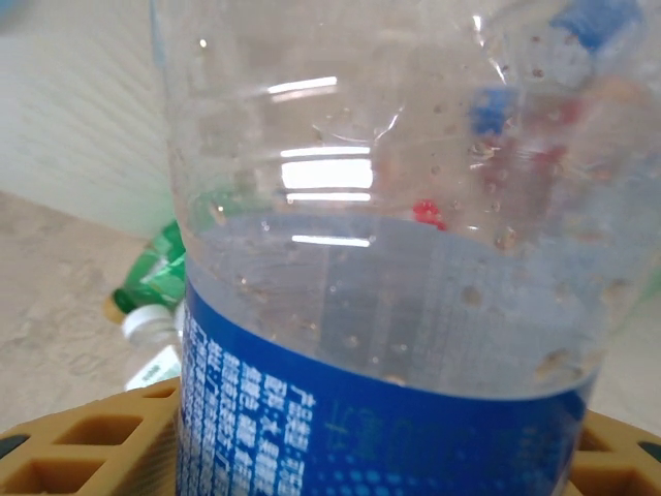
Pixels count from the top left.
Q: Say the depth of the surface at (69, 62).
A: 0.227 metres
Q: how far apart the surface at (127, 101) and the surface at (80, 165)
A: 0.058 metres
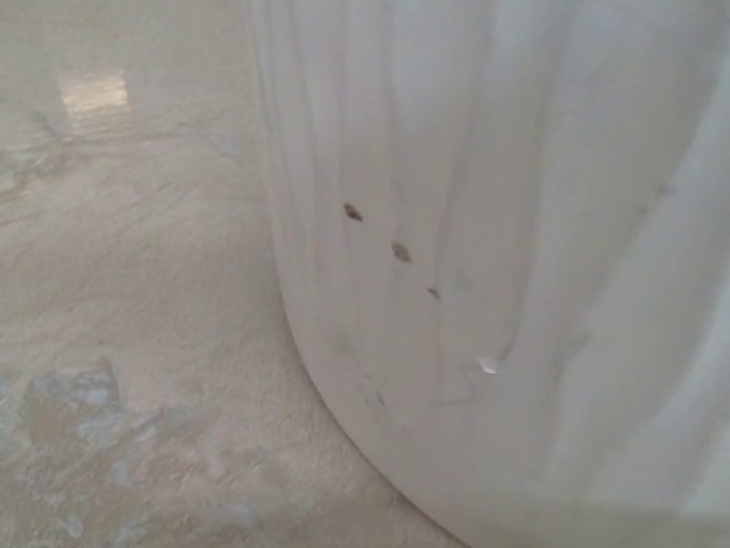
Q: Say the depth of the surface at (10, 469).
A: 0.174 metres
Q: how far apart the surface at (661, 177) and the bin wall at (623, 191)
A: 0.005 metres
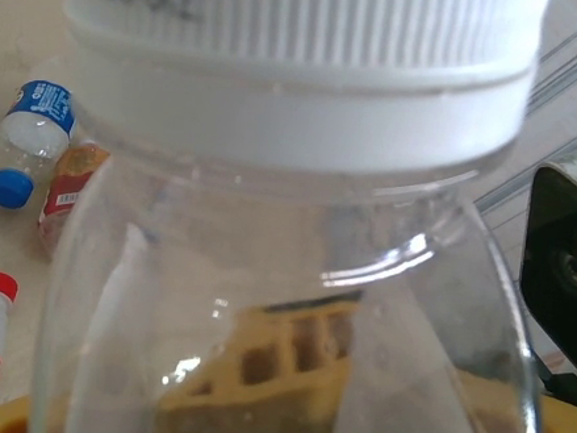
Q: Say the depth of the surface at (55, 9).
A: 0.576 metres
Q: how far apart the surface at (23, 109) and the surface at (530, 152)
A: 0.565 metres
